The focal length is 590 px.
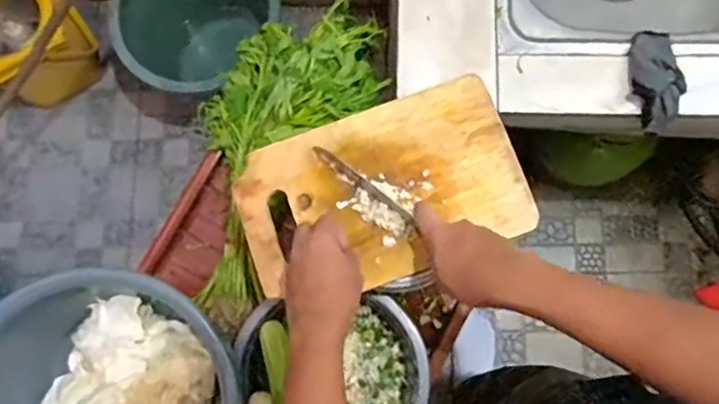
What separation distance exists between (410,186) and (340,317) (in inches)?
7.03

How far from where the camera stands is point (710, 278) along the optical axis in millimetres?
1338

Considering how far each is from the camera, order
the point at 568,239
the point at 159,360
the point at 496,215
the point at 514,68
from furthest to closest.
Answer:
the point at 568,239
the point at 514,68
the point at 159,360
the point at 496,215

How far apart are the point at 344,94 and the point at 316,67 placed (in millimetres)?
54

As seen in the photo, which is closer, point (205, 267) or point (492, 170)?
point (492, 170)

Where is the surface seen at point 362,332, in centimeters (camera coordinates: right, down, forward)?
(0.4, 16.5, 75.5)

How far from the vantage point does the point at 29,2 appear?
1309mm

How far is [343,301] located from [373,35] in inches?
17.95

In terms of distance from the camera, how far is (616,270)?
1395 millimetres

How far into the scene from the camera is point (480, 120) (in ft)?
2.075

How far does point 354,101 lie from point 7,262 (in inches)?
43.16

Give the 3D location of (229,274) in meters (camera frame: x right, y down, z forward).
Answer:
(-0.167, 0.092, 0.765)

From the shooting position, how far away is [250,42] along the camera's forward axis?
0.855m

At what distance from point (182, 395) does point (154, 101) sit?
966 millimetres

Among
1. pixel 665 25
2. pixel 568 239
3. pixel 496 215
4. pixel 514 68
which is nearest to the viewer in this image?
pixel 496 215

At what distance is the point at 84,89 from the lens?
4.812 feet

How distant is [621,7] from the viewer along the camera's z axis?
3.070 ft

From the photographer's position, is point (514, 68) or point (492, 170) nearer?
point (492, 170)

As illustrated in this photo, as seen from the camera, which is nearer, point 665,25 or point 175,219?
point 175,219

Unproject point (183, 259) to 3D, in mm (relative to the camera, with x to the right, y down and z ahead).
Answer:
(-243, 79, 828)

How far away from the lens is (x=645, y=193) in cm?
135.8

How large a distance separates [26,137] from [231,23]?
0.585 meters

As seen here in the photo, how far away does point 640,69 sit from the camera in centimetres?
74.8
